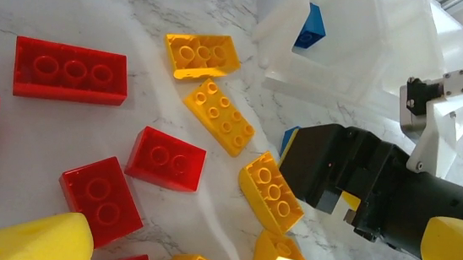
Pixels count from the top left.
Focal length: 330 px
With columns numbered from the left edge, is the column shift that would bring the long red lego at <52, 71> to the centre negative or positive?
positive
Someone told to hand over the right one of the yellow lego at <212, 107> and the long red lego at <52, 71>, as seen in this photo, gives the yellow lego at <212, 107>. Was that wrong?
no
